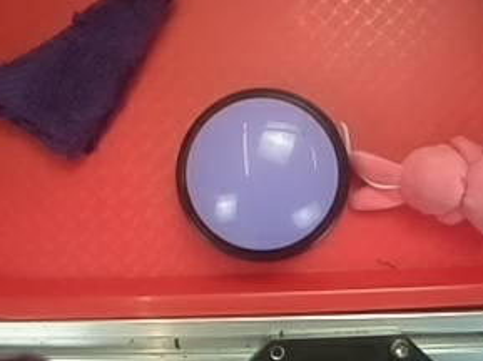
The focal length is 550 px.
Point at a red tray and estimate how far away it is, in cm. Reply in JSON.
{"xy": [355, 4], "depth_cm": 29.5}
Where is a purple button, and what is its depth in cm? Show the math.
Pixel: (261, 172)
Edges: (202, 234), (323, 113)
Span in the image = √((323 − 202)² + (234 − 113)²) = 171 px
True span ≈ 8.3 cm
Depth = focal length × true span ÷ span in the image = 550 × 8.3 ÷ 171 = 26.7 cm
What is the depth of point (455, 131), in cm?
29.4
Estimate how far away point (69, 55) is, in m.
0.28
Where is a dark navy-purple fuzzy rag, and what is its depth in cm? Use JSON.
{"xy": [74, 71], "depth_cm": 27.8}
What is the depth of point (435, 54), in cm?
29.6
